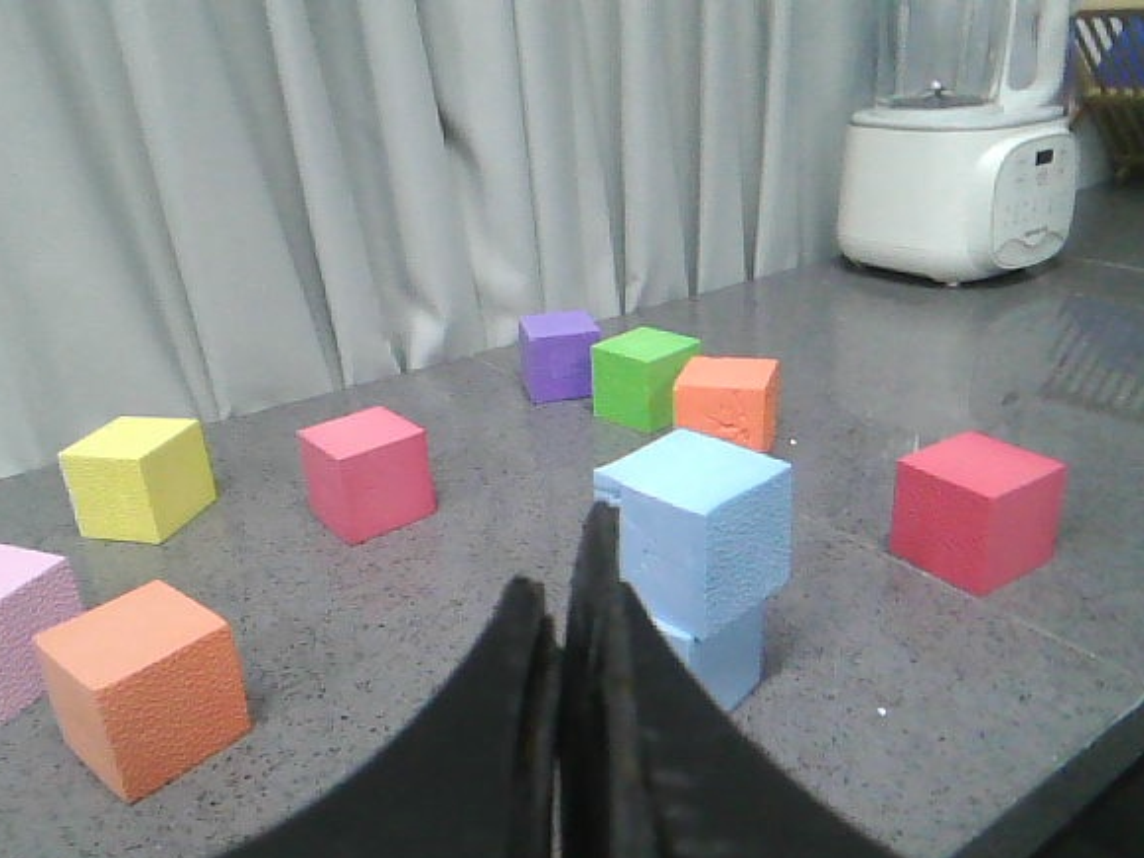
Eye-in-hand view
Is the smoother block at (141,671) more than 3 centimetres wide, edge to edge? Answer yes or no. yes
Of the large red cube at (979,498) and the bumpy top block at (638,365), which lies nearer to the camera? large red cube
